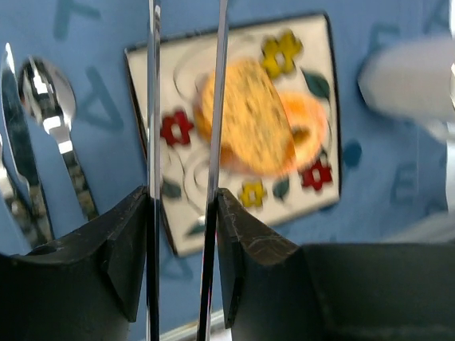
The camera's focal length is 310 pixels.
Measured only along the gripper's pointing direction, how far away from the fingertips is the blue placemat @ (75, 16)? (Unit: mm)
Only counting the approach direction, the blue placemat @ (75, 16) is forward of the fingertip plane by 174 millimeters.
Looking at the image, how far left or right of the fingertips is the blue placemat @ (75, 16)? (Unit: mm)
To line the gripper up with the blue placemat @ (75, 16), it needs to move 95 millimeters left.
